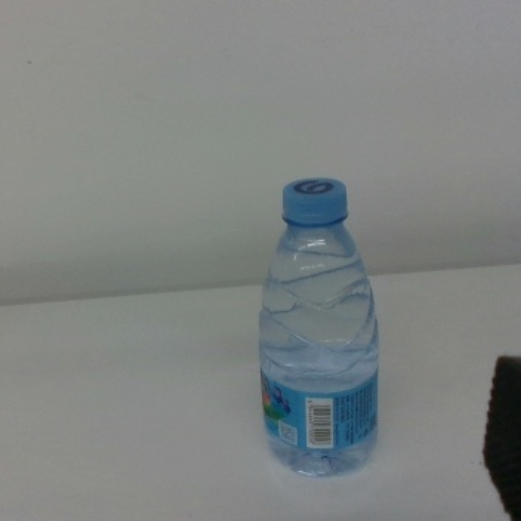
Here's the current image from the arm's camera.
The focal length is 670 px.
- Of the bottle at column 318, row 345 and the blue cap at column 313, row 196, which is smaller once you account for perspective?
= blue cap
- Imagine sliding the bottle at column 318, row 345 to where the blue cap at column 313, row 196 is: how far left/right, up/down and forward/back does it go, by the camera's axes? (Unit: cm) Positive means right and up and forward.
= -0.6, 7.2, -2.0
